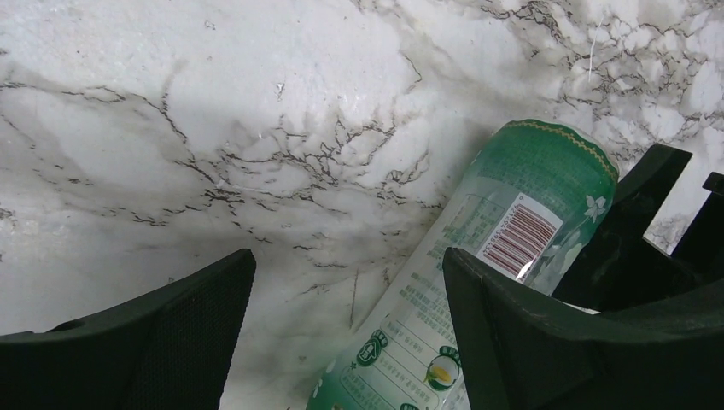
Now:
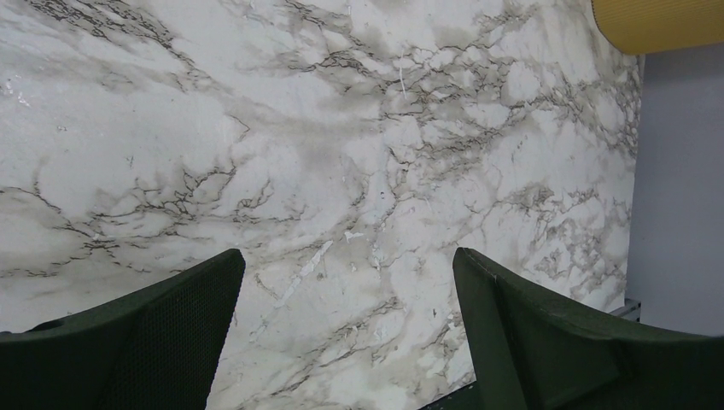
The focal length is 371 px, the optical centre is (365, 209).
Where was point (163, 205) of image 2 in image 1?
[304, 158]
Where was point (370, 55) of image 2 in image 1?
[568, 14]
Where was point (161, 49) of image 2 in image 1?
out of view
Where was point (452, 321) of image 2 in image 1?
hidden
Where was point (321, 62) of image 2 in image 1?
[516, 11]
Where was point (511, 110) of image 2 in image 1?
[686, 122]
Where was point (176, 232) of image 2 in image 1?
[311, 197]
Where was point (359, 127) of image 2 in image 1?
[535, 106]
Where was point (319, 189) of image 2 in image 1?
hidden
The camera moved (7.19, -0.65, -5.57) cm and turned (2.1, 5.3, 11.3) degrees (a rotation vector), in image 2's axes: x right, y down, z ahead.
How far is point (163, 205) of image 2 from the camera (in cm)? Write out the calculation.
Match in image 1: (304, 158)
Lens distortion: small
With the camera's turn undone = (304, 158) rotated by (-2.1, -5.3, -11.3) degrees = (261, 187)
Parallax in x = 261 - 163 = 98 px
Pixels from centre = 261 - 365 = -104 px
Depth = (focal length · move right - pixels from centre · move ahead) / parallax = (371 · 7.19 - (-104) · (-5.57)) / 98 = (2667.49 - 579.28) / 98 = 2088.21 / 98 = 21.3 cm
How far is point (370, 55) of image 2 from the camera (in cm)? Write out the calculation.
Match in image 1: (568, 14)
Lens distortion: small
With the camera's turn undone = (568, 14) rotated by (-2.1, -5.3, -11.3) degrees = (485, 8)
Parallax in x = 485 - 370 = 115 px
Pixels from centre = 485 - 365 = 120 px
Depth = (focal length · move right - pixels from centre · move ahead) / parallax = (371 · 7.19 - 120 · (-5.57)) / 115 = (2667.49 - (-668.4)) / 115 = 3335.89 / 115 = 29.0 cm
